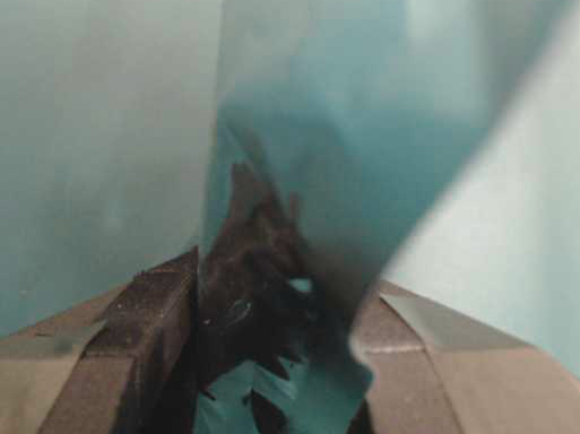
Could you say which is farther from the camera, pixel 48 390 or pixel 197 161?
pixel 197 161

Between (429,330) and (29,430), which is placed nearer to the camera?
(29,430)

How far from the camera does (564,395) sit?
76 millimetres

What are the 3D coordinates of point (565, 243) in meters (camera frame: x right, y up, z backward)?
(0.067, -0.006, -0.176)

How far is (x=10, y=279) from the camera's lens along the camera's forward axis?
145 millimetres

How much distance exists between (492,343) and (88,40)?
0.432ft

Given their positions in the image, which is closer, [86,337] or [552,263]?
[86,337]

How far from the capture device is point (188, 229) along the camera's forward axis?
157 millimetres

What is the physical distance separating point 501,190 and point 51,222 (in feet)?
0.352

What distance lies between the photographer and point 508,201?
0.586ft

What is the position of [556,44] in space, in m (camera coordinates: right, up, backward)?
(0.077, 0.050, -0.209)

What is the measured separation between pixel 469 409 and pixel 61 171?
0.114m

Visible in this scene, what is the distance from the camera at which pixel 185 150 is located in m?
0.167

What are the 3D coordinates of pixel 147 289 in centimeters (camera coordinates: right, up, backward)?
(-2.2, -1.1, -11.1)

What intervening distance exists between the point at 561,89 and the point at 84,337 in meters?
0.159

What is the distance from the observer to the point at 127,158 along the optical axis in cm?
16.3

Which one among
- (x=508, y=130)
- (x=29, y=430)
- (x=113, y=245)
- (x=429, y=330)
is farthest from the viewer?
(x=508, y=130)

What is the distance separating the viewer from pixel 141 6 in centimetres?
18.7

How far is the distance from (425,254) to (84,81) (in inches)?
3.56

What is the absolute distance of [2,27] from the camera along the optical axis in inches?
6.90

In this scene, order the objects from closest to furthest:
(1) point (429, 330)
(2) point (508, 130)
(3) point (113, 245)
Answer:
(1) point (429, 330) < (3) point (113, 245) < (2) point (508, 130)

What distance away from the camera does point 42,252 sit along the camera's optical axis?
14.9 centimetres
